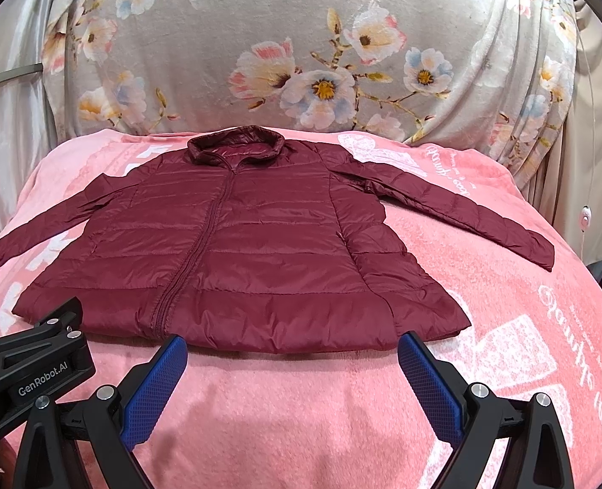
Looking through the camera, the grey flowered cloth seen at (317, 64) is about 585 mm away.
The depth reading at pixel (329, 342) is 185 mm.
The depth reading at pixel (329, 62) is 580 mm.
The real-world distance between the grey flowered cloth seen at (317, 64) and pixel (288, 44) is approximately 99 mm.
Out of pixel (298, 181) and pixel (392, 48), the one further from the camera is pixel (392, 48).
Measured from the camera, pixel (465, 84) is 565 mm away.
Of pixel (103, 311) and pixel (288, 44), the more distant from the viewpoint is pixel (288, 44).
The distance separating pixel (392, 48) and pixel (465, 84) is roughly 250 mm.
